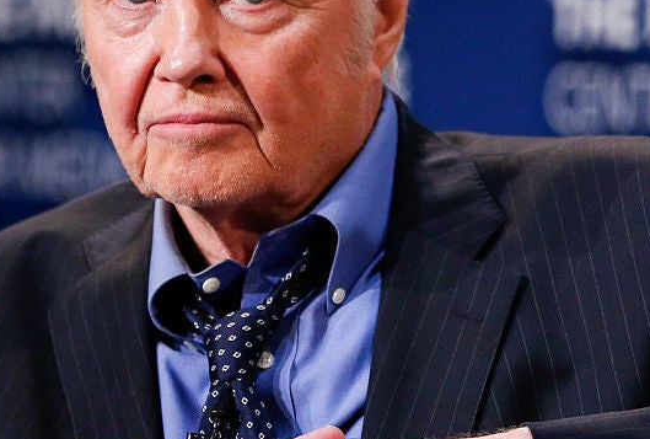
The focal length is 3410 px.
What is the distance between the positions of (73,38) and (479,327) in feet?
18.0

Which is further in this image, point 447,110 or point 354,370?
point 447,110

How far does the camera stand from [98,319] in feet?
12.1

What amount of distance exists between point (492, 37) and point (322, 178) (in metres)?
4.08

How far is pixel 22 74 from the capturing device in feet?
29.5

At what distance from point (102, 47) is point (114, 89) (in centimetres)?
6

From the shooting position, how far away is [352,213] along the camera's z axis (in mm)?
3563

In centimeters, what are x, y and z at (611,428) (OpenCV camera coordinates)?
(25, 18, 295)

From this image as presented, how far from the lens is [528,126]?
754 centimetres

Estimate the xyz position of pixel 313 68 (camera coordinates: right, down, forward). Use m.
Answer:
(-0.01, -0.15, 3.47)

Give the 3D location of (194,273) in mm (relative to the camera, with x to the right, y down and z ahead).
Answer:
(-141, 58, 3675)

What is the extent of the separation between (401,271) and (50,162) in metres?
5.47

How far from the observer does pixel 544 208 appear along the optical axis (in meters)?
3.54

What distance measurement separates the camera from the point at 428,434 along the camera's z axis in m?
3.29

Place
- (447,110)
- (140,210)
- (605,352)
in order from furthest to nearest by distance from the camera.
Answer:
(447,110), (140,210), (605,352)

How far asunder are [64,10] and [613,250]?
557cm

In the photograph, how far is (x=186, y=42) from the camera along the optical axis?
3.36 meters

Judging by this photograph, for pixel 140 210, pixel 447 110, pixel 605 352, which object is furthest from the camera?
pixel 447 110

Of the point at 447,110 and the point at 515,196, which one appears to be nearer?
the point at 515,196

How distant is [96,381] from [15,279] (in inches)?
11.0

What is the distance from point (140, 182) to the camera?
3.51 m

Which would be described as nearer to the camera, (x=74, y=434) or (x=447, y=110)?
(x=74, y=434)

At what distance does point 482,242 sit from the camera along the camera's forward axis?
353 centimetres
